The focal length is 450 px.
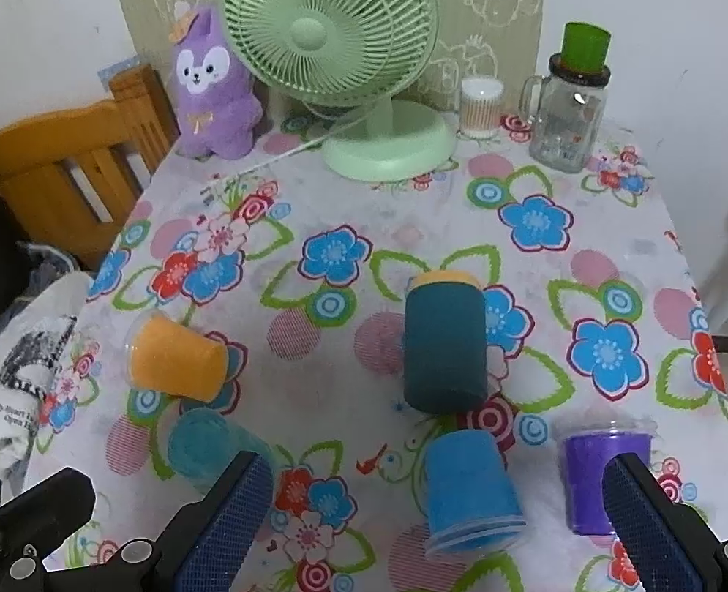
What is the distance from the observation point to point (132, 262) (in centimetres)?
52.1

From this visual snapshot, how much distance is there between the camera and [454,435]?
0.295m

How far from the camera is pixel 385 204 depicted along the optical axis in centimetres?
51.0

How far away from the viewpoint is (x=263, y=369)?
1.325 ft

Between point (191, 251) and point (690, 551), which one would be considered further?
point (191, 251)

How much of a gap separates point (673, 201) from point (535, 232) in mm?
439

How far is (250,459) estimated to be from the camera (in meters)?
0.108

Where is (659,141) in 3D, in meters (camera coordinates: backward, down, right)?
(-0.583, -0.264, 0.463)

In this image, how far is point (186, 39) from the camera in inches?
20.36

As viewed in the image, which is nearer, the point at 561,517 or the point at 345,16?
the point at 561,517

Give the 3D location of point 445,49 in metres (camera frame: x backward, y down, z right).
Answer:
(-0.548, -0.342, 0.098)

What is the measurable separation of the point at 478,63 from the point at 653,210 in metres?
0.310

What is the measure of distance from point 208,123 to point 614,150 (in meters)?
0.564

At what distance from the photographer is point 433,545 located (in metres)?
0.249

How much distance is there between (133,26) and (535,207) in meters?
0.649

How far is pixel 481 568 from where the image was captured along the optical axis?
27.7 centimetres

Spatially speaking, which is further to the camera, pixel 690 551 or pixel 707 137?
pixel 707 137

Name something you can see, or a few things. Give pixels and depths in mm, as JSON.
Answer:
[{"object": "light-blue cup", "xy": [473, 493], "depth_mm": 258}, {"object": "purple cup", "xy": [586, 481], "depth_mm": 263}, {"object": "dark-teal cup", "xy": [445, 347], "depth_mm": 334}]
